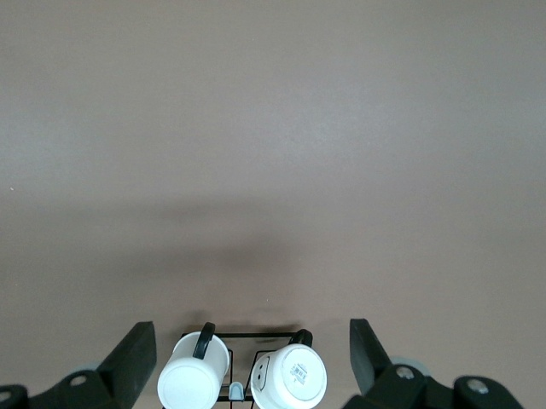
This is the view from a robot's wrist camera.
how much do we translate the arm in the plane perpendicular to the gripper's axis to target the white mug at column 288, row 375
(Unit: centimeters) right by 3.2 and down by 20.8
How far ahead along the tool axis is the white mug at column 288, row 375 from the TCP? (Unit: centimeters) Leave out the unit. 26.8
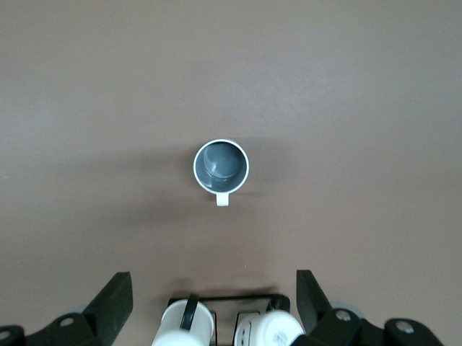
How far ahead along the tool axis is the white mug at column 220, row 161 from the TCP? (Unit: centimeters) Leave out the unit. 35.3
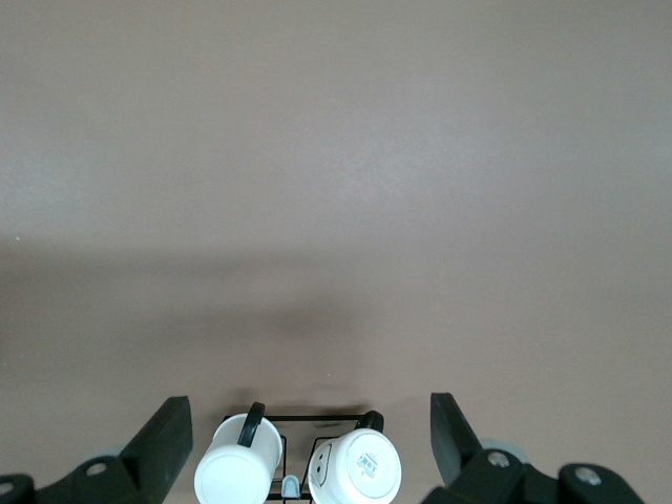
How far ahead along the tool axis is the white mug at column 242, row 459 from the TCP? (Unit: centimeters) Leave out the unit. 26.5
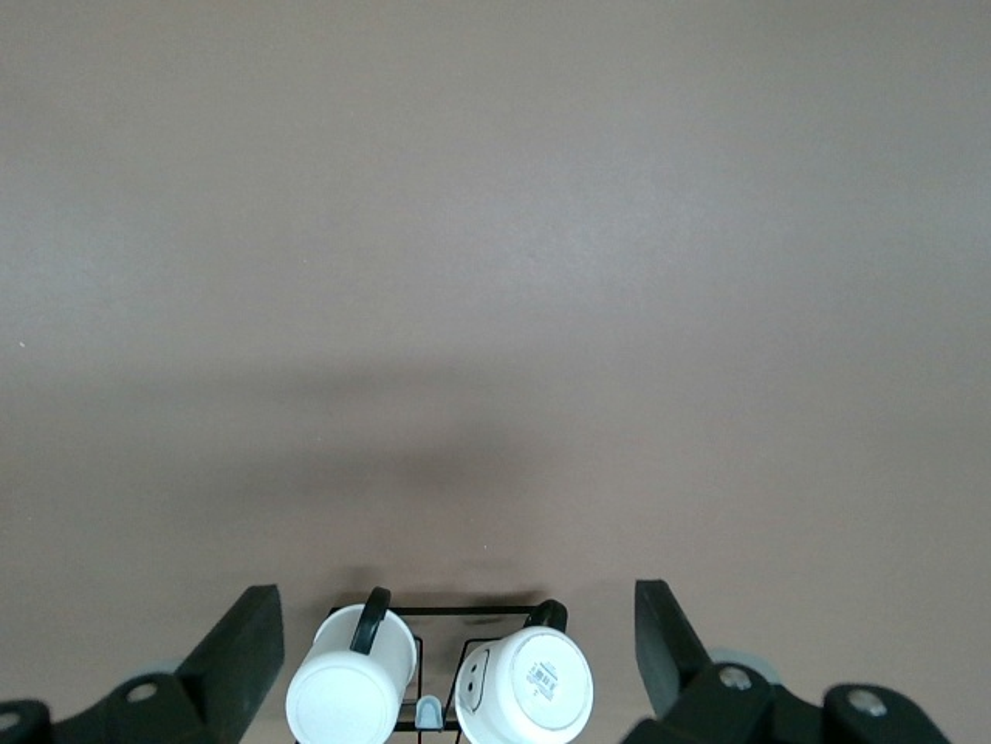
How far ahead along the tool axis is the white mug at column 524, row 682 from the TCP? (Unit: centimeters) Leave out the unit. 26.8
